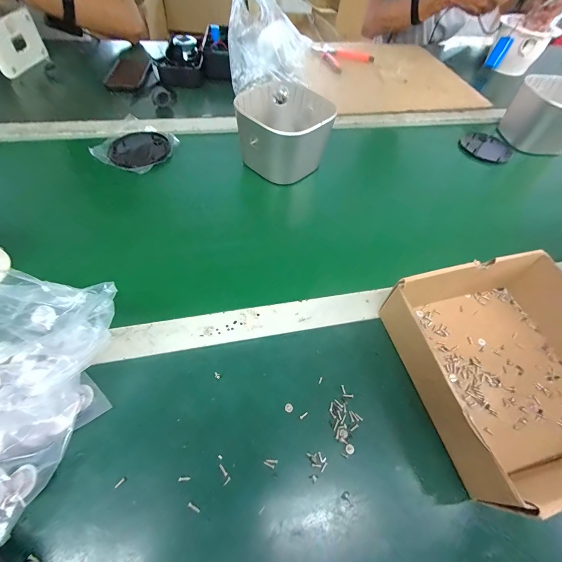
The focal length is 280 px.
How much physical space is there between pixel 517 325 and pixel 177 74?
2.589 ft

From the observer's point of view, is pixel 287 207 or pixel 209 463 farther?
pixel 287 207

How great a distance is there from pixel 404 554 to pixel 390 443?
81 millimetres

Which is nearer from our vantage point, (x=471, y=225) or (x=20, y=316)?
(x=20, y=316)

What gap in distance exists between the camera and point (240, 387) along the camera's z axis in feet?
0.99

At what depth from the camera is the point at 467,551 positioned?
0.24 meters

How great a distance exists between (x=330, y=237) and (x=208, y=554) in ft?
2.21

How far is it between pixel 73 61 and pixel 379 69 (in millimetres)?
766

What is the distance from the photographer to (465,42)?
1.03 metres

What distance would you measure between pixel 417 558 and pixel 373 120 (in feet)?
2.29

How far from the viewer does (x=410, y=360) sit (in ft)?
1.06

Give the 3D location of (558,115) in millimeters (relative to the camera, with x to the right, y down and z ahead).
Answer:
(526, -315, 540)

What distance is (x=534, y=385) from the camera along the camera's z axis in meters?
0.32

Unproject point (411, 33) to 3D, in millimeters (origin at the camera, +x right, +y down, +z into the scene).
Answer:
(435, -825, 947)

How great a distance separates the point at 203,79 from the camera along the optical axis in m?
0.66

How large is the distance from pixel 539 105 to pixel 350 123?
363 mm

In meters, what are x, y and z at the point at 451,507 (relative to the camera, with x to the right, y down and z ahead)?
(0.154, 0.205, 0.256)

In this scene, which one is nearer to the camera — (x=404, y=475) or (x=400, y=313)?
(x=404, y=475)

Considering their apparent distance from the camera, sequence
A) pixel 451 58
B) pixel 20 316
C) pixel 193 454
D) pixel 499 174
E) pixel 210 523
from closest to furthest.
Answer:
1. pixel 210 523
2. pixel 193 454
3. pixel 20 316
4. pixel 499 174
5. pixel 451 58

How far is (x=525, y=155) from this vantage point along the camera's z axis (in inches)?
24.06

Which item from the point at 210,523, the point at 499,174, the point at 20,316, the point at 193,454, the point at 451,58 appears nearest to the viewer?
the point at 210,523

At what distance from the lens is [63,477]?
240 millimetres

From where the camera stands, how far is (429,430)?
0.29 metres
